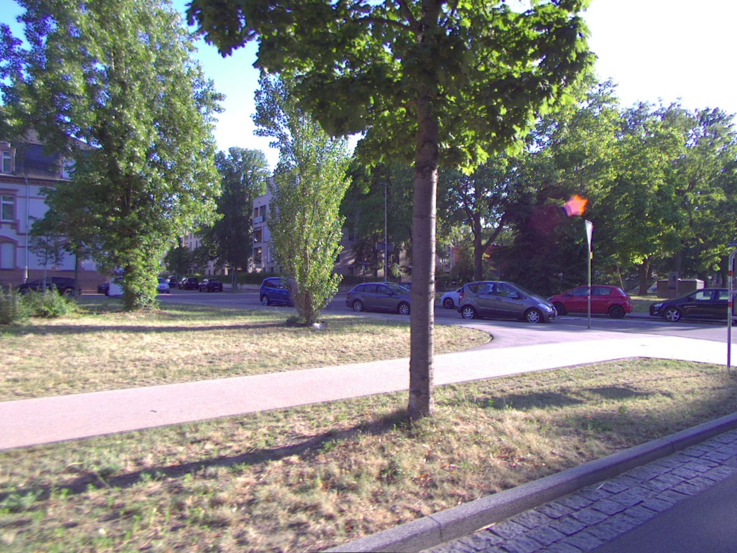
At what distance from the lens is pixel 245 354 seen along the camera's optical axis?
26.7 ft

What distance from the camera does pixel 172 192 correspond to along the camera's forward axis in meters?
14.9

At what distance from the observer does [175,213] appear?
1502 centimetres

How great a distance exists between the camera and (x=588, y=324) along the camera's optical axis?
1569 centimetres

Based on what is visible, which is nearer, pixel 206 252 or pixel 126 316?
pixel 126 316

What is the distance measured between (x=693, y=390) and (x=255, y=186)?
2731 inches

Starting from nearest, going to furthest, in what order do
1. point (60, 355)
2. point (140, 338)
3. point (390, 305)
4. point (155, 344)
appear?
point (60, 355) < point (155, 344) < point (140, 338) < point (390, 305)

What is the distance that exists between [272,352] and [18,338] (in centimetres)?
482

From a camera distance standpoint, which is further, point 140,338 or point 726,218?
point 726,218

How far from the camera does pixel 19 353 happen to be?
7.33 metres

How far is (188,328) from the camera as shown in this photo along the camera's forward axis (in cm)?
1057

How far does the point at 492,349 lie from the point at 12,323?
1043 centimetres

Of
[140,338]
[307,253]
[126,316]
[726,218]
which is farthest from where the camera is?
[726,218]

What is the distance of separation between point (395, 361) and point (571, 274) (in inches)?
928

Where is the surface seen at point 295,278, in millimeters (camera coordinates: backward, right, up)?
(-12283, -1990, -57)

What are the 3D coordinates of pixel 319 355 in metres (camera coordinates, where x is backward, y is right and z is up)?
(-8.49, -0.92, -1.43)

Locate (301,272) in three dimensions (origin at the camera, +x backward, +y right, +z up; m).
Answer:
(-11.77, -1.75, 0.10)

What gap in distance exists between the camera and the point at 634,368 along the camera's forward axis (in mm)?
8246

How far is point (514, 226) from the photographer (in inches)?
1196

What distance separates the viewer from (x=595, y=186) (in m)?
30.4

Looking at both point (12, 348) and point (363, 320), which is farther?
point (363, 320)

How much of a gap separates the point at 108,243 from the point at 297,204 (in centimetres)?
658

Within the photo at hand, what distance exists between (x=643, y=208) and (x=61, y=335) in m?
31.3
